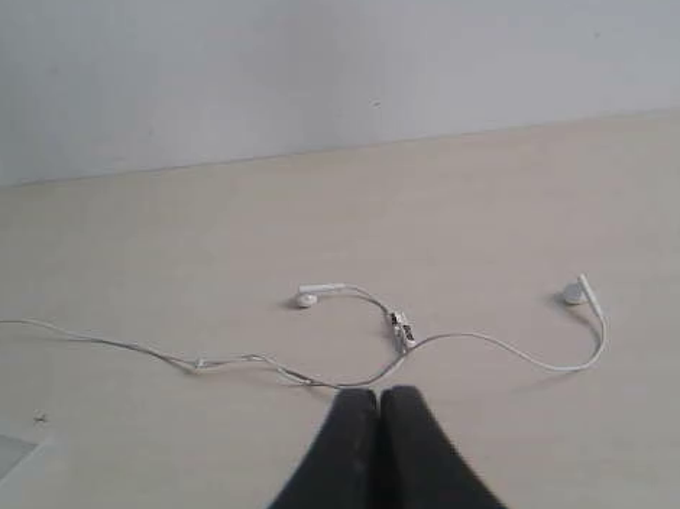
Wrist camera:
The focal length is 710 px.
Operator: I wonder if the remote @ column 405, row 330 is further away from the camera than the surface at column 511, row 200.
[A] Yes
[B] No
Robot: B
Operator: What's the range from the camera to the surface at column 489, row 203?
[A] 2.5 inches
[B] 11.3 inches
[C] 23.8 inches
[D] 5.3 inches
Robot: C
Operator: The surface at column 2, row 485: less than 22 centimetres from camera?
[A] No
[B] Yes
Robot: A
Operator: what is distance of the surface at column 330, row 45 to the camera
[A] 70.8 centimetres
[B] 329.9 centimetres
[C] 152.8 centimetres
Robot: A
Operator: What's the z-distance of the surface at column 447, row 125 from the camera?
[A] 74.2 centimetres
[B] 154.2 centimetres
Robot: A
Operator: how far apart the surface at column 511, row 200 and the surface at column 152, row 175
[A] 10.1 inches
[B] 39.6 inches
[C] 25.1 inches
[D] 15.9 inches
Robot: D
